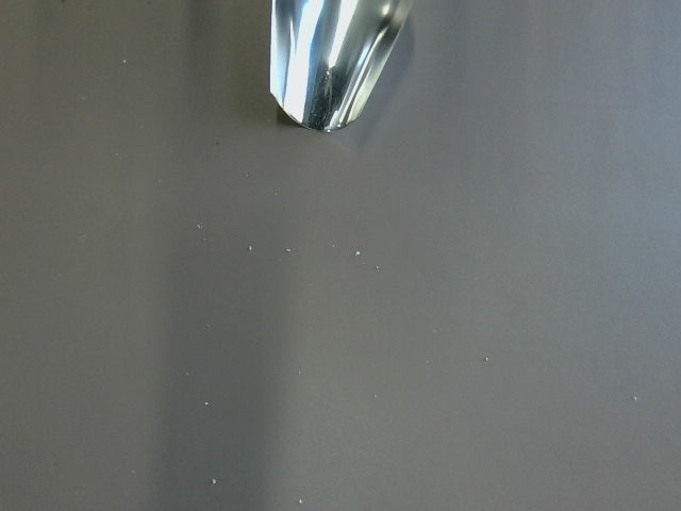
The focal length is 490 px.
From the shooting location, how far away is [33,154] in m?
0.381

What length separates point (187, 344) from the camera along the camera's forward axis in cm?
37.1

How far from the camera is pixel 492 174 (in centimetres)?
36.2

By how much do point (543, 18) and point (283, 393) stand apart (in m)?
0.338

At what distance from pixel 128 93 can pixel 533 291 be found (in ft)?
1.116

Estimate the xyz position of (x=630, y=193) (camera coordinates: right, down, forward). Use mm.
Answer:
(210, -44, 357)

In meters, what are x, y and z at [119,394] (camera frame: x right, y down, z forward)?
(-0.168, 0.107, 0.373)

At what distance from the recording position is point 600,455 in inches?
13.96

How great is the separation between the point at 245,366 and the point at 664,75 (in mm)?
375

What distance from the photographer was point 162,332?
1.222ft

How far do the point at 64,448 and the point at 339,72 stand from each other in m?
0.348

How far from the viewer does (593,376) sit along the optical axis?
356 mm

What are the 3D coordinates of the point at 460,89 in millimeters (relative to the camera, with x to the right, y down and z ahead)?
(88, -121, 365)

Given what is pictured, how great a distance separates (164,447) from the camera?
1.214 ft

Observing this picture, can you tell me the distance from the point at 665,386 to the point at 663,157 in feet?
0.546

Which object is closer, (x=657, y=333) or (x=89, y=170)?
(x=657, y=333)

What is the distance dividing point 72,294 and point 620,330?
0.409 metres

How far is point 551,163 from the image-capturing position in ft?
1.182

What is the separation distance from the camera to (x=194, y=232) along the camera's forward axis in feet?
1.224
